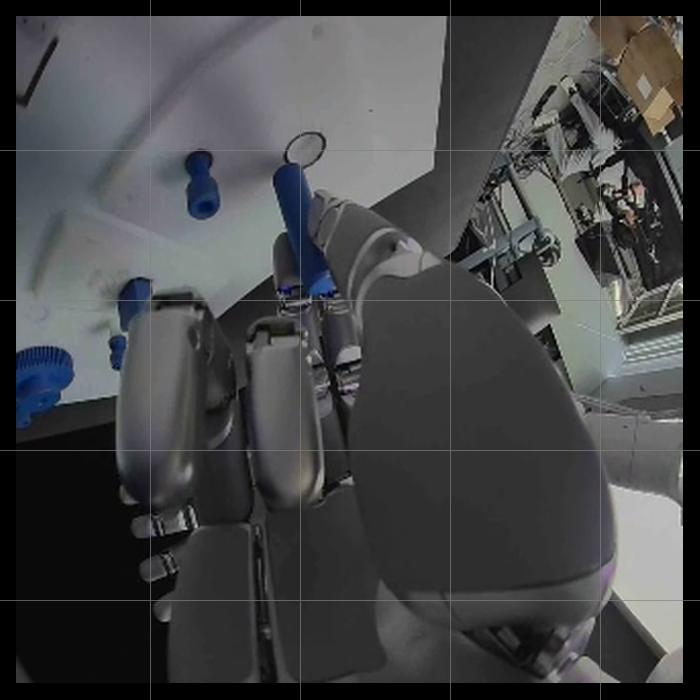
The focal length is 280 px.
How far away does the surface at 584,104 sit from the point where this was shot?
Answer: It's about 134.6 centimeters away.
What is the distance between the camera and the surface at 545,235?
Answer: About 117.3 centimeters from the camera.
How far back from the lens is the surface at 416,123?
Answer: Approximately 14.6 centimeters.
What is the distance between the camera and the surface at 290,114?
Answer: The depth is 9.9 centimeters.
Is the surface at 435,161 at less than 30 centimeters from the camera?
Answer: Yep.
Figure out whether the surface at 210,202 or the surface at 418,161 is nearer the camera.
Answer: The surface at 210,202, by the look of it.
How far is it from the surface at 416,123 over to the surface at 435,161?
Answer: roughly 6.7 centimeters
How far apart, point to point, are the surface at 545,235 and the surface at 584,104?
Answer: It's about 146.5 centimeters.
